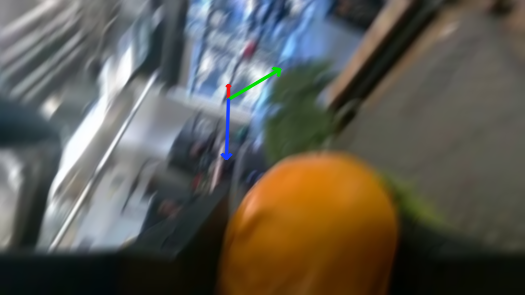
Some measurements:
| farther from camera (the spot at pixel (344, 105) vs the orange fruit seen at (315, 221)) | the spot at pixel (344, 105) |
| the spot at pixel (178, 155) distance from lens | 388.7 cm |
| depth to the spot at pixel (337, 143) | 36.2 cm |
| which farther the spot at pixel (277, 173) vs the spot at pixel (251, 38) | the spot at pixel (251, 38) |
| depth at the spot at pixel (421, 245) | 6.0 cm |
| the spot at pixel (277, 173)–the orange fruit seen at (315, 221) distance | 1.9 cm |
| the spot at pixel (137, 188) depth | 400.9 cm |
